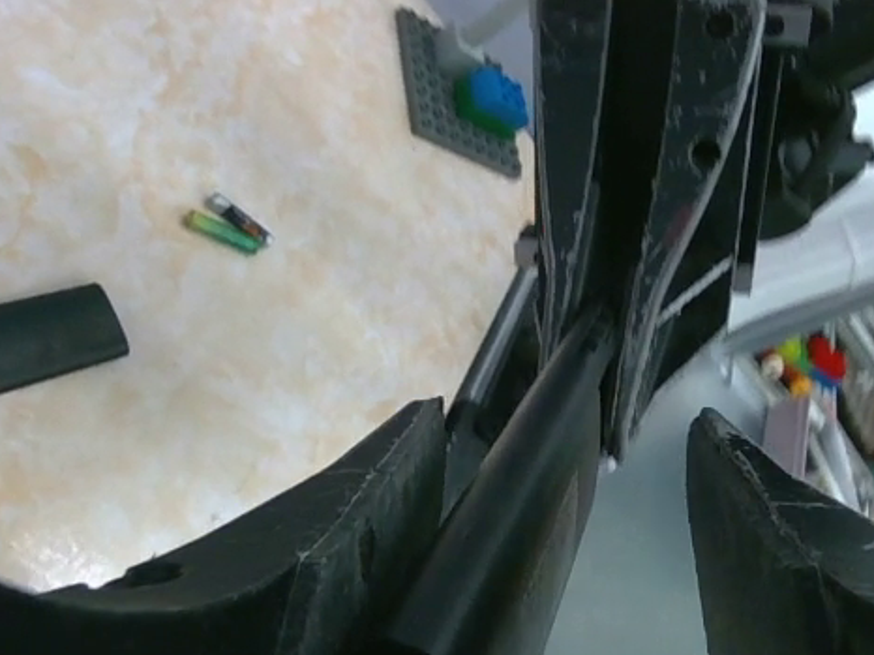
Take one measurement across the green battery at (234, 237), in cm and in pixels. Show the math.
True size ≈ 4.4 cm
Opposite edges: (187, 215), (260, 249)
Size in the image = sqrt((260 - 187)^2 + (249 - 215)^2) = 81 px
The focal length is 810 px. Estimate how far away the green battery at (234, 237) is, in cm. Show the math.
Depth = focal length * true size / size in the image = 810 * 4.4 / 81 = 44.0 cm
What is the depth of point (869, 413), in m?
1.444
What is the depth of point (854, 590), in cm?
7.3
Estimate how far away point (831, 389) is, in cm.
108.9
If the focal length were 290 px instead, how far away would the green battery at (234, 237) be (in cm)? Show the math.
Depth = focal length * true size / size in the image = 290 * 4.4 / 81 = 15.8 cm
